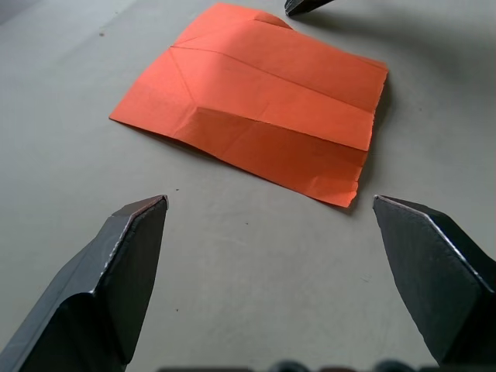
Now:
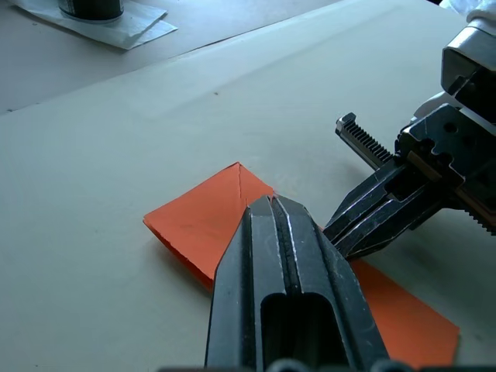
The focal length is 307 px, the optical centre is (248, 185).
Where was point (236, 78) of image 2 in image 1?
[110, 21]
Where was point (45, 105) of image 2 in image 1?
out of view
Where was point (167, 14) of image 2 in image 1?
out of view
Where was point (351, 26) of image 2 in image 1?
out of view
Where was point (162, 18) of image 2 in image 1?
out of view
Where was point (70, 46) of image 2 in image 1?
out of view
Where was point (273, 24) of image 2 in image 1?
out of view
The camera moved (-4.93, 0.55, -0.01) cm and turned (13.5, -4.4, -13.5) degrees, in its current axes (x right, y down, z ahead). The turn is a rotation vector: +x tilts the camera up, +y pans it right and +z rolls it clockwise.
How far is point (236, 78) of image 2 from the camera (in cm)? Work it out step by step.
Same point in image 1: (110, 21)
Lens distortion: small
Without the rotation = (110, 21) rotated by (-13.5, 4.4, 13.5) degrees = (178, 86)
Disparity in x = 178 − 236 = -58 px
Pixels from centre = 178 − 248 = -70 px
Depth = (focal length × move right − pixels from centre × move ahead) ÷ disparity = (307 × (-4.93) − (-70) × (-0.01)) ÷ (-58) = (-1513.51 − 0.7) ÷ (-58) = -1514.21 ÷ (-58) = 26.1 cm
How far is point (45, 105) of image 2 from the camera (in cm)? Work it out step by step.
Same point in image 1: out of view, so can't triangulate
Depth ≈ 19.4 cm
